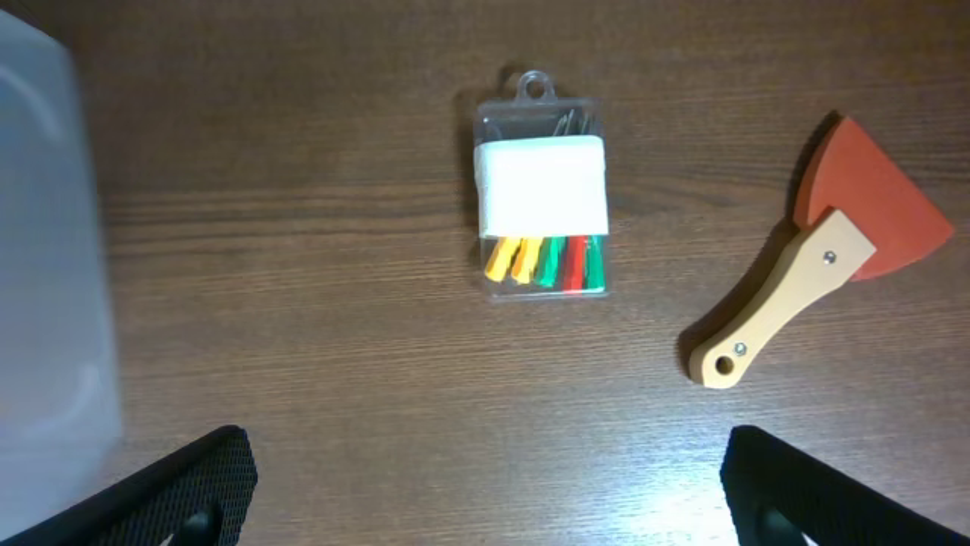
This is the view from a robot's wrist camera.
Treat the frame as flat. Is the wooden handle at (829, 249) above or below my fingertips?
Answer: above
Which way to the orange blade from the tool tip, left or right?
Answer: right
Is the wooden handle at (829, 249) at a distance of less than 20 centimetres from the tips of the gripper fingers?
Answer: no
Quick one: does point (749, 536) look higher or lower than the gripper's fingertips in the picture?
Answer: lower
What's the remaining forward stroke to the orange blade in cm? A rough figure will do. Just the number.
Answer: 22
